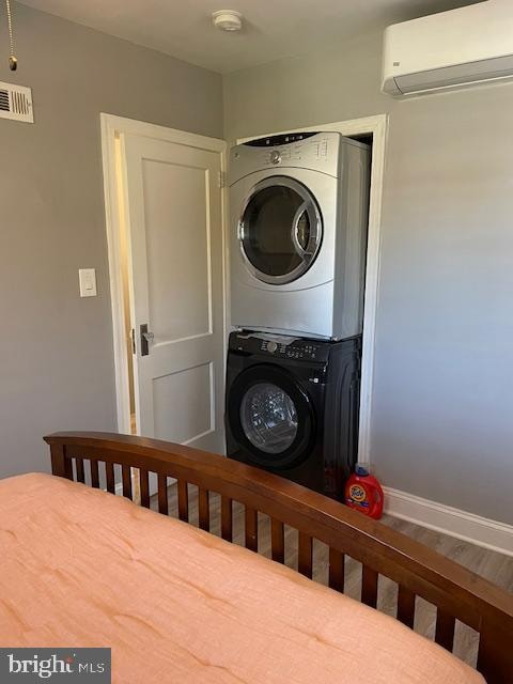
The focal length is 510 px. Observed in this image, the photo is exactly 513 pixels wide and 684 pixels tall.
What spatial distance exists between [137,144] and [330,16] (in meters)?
1.07

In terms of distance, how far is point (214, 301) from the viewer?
10.3 ft

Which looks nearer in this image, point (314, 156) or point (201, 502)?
point (201, 502)

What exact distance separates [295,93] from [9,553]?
252 centimetres

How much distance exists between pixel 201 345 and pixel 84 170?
3.86ft

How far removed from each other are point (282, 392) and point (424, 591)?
1694 mm

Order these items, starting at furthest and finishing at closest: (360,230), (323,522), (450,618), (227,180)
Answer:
1. (227,180)
2. (360,230)
3. (323,522)
4. (450,618)

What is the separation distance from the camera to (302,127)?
273 centimetres

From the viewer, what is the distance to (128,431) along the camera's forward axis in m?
2.75

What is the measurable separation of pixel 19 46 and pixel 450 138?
188 cm

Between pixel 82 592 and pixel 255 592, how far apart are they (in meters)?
0.37

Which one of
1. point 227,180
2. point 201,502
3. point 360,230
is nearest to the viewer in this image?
point 201,502

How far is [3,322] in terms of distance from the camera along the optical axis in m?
2.17

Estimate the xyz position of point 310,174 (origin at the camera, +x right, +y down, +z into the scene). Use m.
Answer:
(0.26, -0.79, 2.41)

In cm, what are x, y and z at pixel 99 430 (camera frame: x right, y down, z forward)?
(-80, 45, 259)

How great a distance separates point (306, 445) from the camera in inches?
102

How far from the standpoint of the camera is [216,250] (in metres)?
3.10

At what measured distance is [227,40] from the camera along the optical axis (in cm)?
246

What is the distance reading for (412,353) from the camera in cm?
253

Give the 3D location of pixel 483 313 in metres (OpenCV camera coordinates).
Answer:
(1.02, -0.13, 2.29)

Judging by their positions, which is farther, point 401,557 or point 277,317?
point 277,317

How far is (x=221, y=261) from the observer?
124 inches

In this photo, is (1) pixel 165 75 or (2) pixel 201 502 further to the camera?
(1) pixel 165 75
